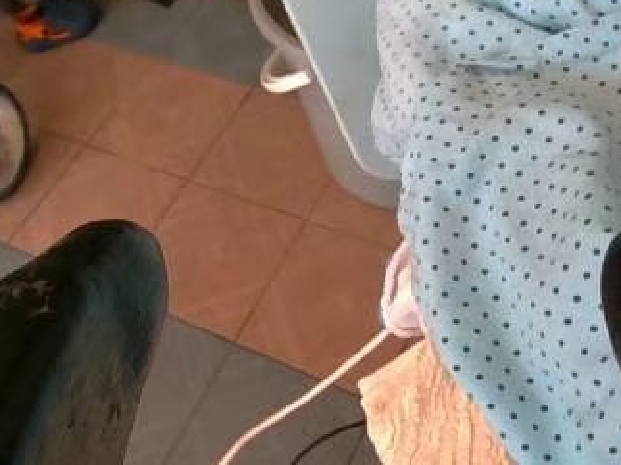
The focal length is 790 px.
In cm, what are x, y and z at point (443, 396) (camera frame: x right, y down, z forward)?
(4.0, 5.0, 23.4)

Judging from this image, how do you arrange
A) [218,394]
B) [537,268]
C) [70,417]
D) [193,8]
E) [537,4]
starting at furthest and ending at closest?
[193,8] > [218,394] > [537,4] > [537,268] > [70,417]

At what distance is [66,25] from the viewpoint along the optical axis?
1.194 meters

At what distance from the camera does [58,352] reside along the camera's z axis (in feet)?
0.223

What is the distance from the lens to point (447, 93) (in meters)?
0.259

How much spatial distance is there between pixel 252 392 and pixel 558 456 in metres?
0.716

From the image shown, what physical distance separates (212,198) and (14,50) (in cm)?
45.5

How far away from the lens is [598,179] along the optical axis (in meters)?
0.210

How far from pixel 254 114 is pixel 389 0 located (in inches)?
30.99

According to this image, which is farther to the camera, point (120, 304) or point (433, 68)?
point (433, 68)

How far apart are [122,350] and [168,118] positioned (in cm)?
104.7

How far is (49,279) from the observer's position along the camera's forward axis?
7.6 centimetres

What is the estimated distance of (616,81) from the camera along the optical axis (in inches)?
9.96

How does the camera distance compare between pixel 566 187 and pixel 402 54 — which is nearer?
pixel 566 187

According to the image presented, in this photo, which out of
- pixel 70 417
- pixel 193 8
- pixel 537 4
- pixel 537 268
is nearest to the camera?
pixel 70 417

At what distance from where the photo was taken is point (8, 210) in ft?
3.497

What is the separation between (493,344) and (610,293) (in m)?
0.123

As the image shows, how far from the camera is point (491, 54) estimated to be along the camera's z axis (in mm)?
279

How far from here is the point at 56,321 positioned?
0.230 feet

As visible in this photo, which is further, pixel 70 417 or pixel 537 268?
pixel 537 268

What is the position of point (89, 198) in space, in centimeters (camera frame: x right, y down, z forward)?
(-29.6, -4.6, 105.4)

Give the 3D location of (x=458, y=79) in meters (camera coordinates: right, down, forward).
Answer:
(0.051, -0.052, 0.264)

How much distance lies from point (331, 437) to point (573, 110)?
68.3 centimetres
